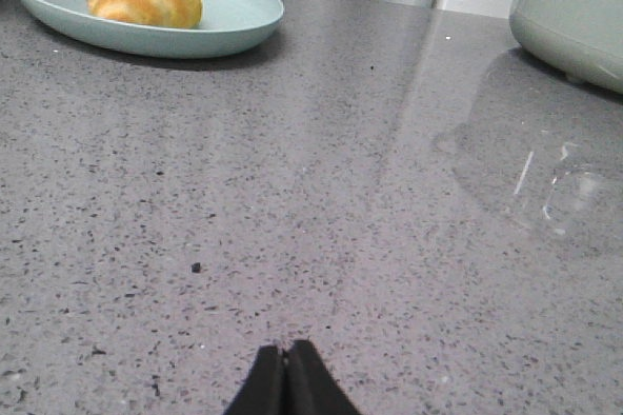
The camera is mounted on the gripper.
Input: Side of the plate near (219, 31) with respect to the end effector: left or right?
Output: left
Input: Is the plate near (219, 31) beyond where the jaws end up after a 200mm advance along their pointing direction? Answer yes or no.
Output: yes
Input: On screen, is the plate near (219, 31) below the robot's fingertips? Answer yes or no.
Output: no
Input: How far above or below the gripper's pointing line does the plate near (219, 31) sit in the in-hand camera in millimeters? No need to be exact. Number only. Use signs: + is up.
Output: 81
